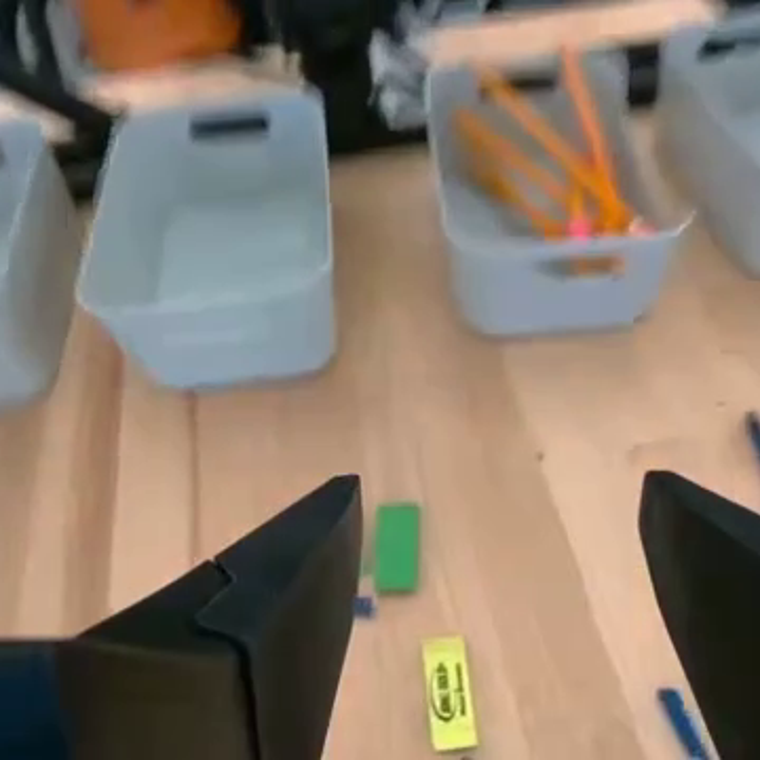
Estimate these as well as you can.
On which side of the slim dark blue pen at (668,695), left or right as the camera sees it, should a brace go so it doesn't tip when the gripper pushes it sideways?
right

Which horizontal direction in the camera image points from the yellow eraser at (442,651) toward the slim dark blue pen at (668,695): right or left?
right

